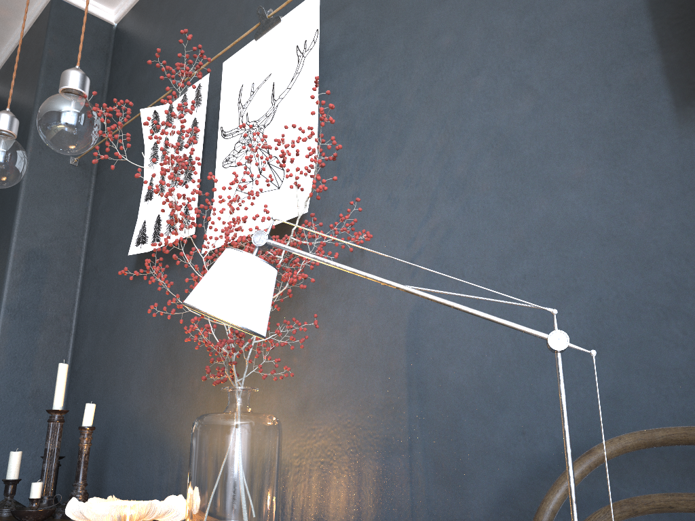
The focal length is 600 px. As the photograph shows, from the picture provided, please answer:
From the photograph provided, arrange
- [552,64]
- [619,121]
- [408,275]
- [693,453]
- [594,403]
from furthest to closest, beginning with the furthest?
[408,275] → [552,64] → [619,121] → [594,403] → [693,453]

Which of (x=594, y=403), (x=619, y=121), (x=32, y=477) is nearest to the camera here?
(x=594, y=403)

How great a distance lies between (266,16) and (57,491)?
76.9 inches

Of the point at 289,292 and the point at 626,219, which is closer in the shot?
the point at 626,219

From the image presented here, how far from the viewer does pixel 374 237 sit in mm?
1392

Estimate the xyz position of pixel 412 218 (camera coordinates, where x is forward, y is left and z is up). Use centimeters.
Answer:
(132, -14, 11)

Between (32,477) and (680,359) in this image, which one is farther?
(32,477)

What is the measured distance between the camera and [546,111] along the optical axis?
113cm

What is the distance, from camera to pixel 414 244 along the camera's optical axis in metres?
1.30

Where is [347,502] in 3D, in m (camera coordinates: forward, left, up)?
(1.28, 0.00, -0.50)

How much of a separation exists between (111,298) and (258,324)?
181 cm

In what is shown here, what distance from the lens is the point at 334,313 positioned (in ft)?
4.70

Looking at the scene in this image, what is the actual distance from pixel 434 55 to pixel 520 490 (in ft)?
3.07

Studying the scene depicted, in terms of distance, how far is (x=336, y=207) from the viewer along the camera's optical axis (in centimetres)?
151

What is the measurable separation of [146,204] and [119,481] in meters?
0.95

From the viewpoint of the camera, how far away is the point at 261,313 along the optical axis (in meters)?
0.77

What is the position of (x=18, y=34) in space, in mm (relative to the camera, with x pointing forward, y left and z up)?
(3141, 1716, 1231)

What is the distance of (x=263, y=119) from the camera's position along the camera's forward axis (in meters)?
1.66

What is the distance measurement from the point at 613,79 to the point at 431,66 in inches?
17.4

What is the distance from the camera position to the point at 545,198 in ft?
3.59

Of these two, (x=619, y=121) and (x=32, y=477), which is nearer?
(x=619, y=121)

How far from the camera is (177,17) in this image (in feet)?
8.16

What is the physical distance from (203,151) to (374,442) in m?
1.25
